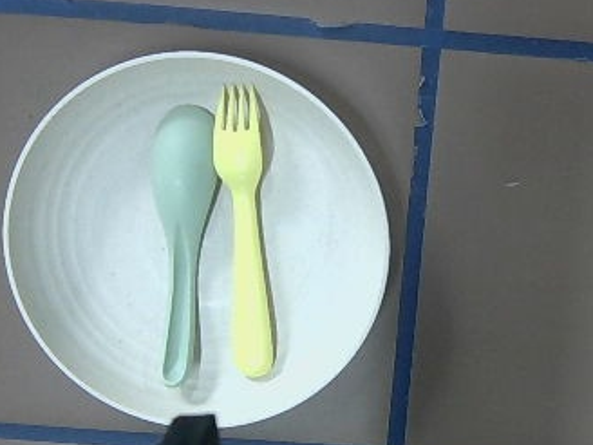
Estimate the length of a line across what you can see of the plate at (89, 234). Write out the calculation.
Actual size ≈ 19.7 cm
Opposite edges: (2, 228), (392, 249)
Size in the image = sqrt((392 - 2)^2 + (249 - 228)^2) = 391 px
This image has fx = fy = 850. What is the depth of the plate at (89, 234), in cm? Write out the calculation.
Depth = focal length * actual size / size in the image = 850 * 19.7 / 391 = 42.8 cm
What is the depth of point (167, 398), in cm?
45.7
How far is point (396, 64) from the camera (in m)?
0.440
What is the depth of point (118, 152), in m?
0.440
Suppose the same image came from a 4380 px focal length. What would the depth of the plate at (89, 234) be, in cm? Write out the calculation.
Depth = focal length * actual size / size in the image = 4380 * 19.7 / 391 = 220.7 cm
